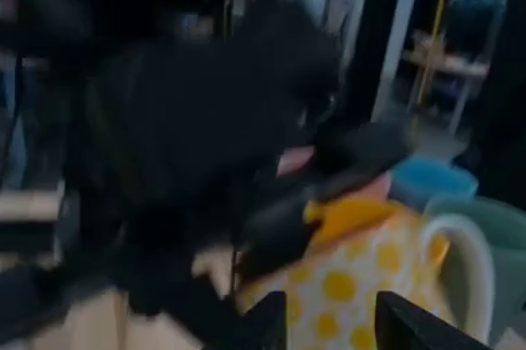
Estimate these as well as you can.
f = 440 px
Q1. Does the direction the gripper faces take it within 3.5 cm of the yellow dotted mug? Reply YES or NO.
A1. YES

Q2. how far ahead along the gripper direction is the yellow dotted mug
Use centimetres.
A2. 4.8

